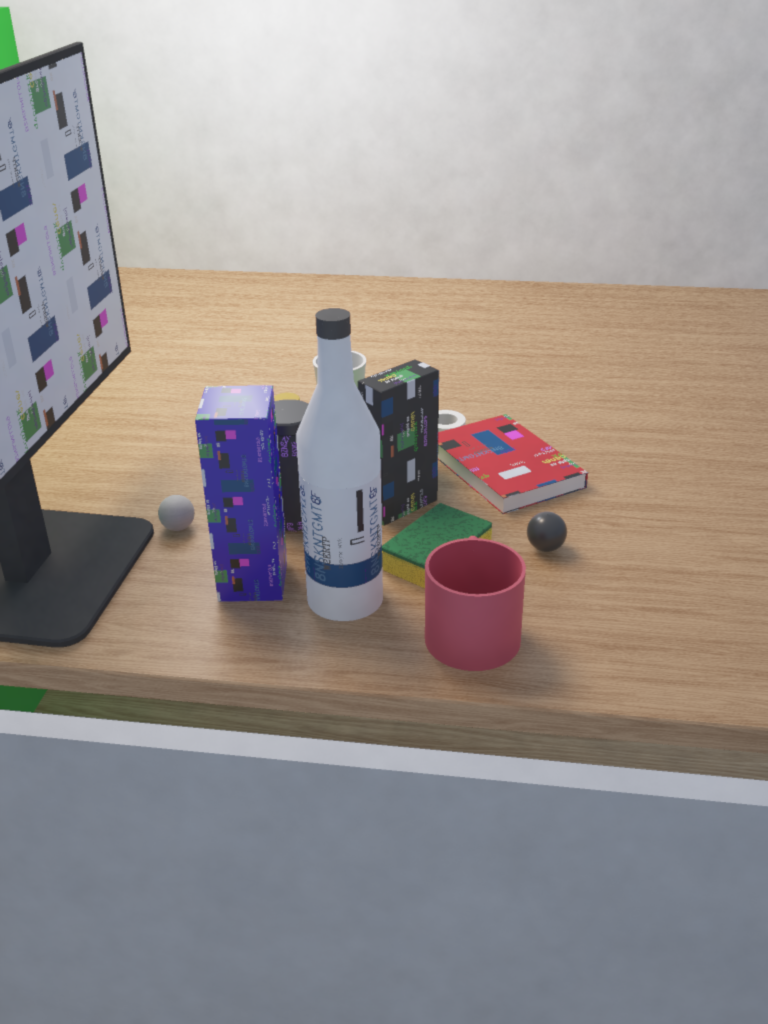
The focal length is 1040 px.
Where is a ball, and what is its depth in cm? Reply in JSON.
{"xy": [176, 512], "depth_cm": 113.4}
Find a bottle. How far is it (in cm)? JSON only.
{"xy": [340, 483], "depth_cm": 93.5}
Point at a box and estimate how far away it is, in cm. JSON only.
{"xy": [405, 435], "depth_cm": 112.3}
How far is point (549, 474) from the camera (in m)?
1.208
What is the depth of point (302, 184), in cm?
177.7
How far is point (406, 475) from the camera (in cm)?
115.0
